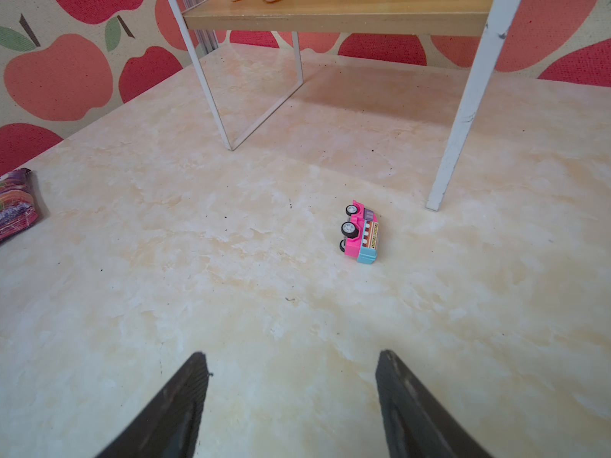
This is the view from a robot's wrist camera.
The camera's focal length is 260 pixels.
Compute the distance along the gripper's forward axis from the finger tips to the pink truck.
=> 14.5 centimetres
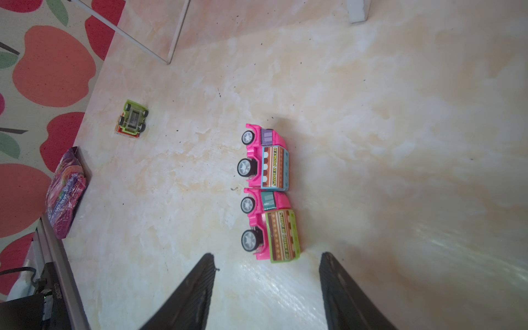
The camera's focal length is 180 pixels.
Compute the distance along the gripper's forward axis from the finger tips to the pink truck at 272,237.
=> 2.3 centimetres
